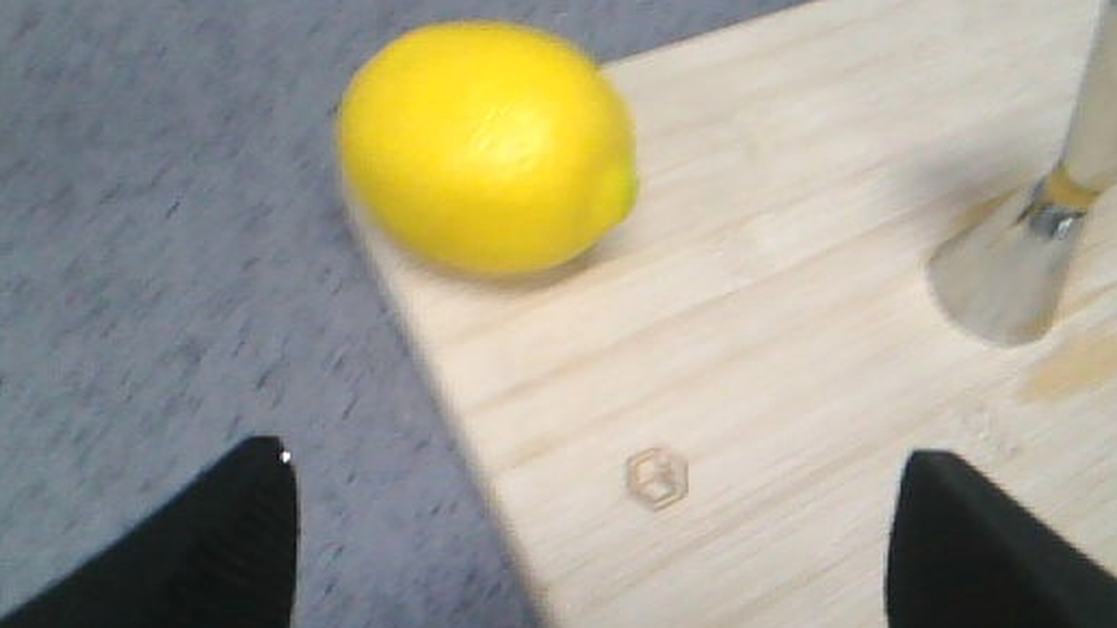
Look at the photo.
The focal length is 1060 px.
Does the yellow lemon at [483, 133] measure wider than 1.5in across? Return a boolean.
true
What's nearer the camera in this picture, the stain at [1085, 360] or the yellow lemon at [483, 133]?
The yellow lemon is nearer.
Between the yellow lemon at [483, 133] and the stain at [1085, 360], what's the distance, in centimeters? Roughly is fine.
20cm
